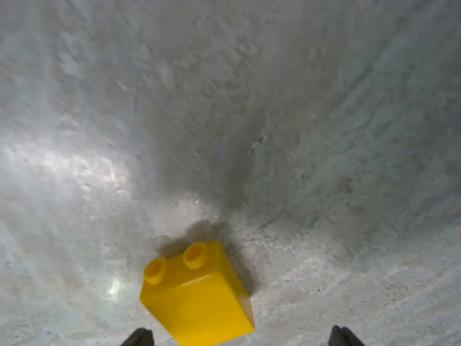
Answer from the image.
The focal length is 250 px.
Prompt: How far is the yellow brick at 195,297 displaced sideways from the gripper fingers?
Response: left by 0.016 meters

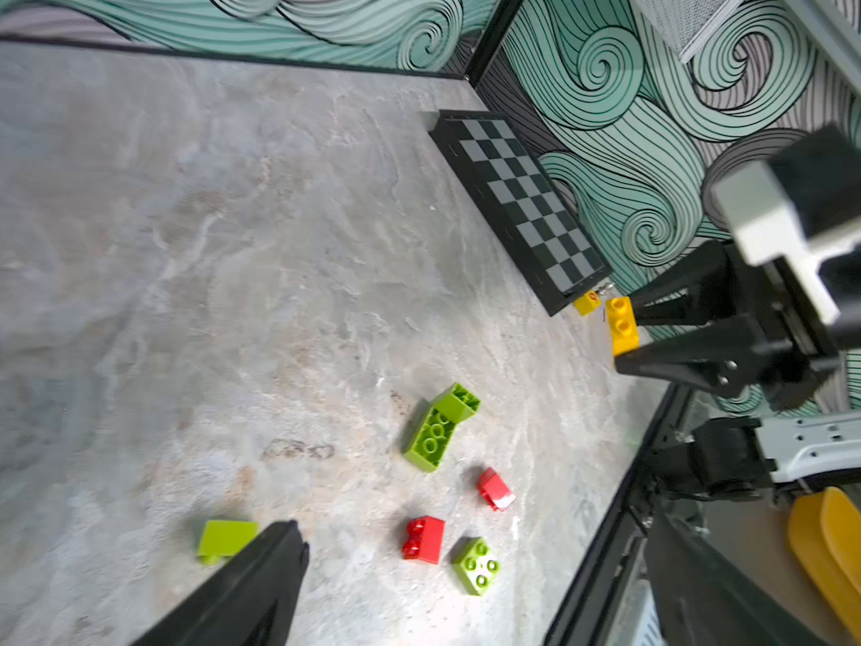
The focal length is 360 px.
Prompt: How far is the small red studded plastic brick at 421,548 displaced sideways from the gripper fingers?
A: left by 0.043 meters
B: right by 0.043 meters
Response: A

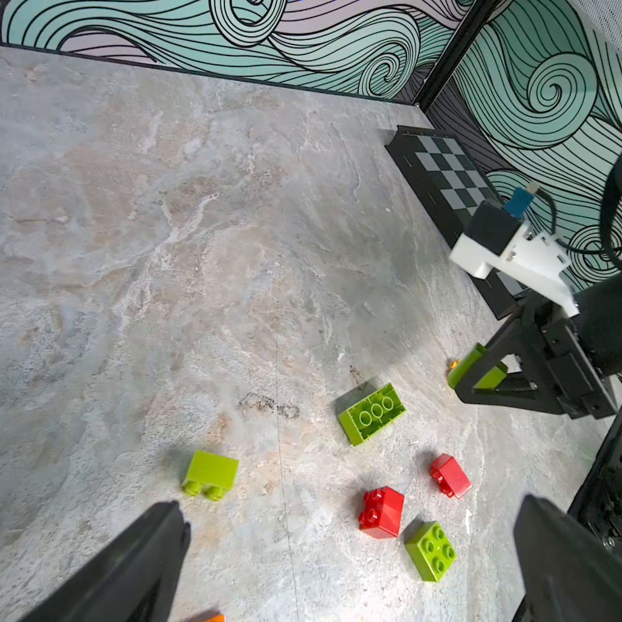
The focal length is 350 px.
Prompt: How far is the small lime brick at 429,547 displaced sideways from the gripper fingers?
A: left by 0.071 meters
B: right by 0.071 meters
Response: B

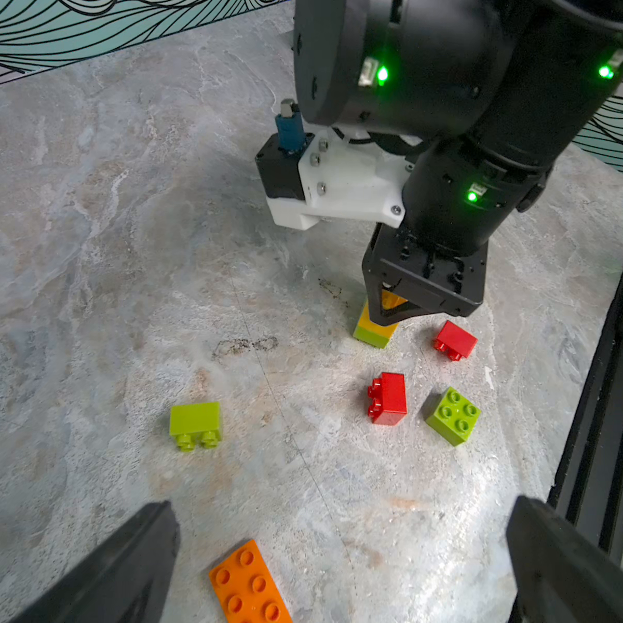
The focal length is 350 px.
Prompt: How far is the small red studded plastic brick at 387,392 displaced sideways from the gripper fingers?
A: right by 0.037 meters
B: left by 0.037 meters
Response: A

